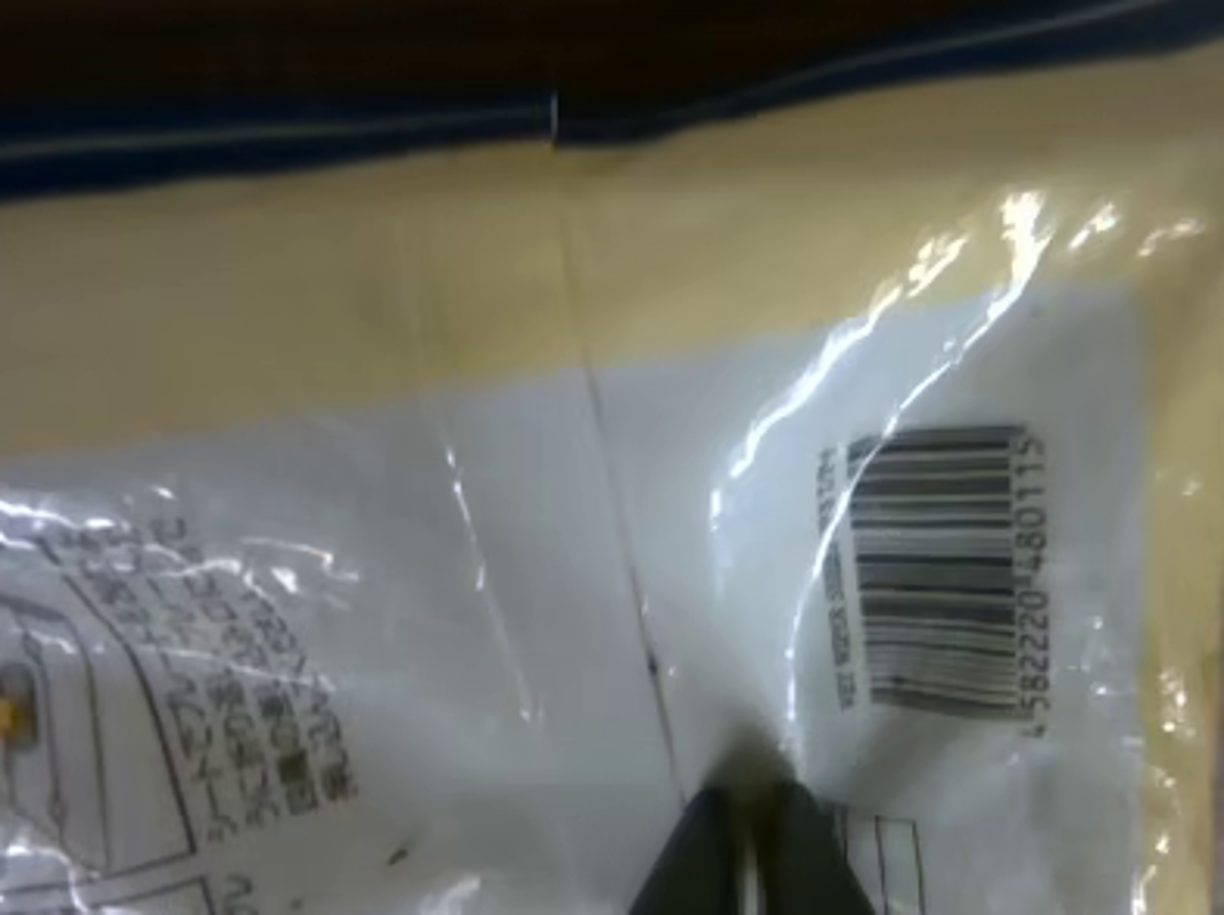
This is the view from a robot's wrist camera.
Determine whether the barcode @ <948, 483> is wider than 30 mm.
no
